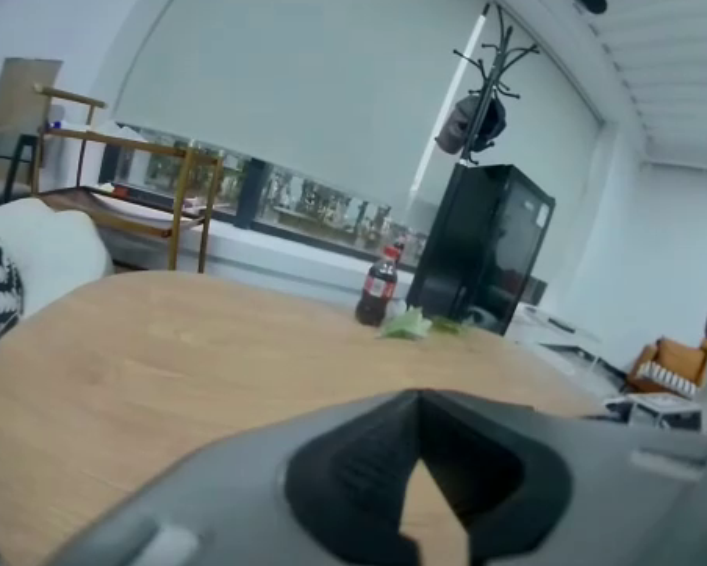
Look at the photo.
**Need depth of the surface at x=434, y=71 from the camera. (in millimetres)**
~1012 millimetres.

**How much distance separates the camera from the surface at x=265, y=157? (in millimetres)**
~1064 millimetres.

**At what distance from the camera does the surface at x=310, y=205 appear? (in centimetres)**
~127.2 centimetres.

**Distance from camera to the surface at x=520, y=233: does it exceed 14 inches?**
Yes.

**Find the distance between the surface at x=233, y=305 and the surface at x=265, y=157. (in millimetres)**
~960 millimetres.

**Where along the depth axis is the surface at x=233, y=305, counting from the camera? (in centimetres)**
~38.6 centimetres.

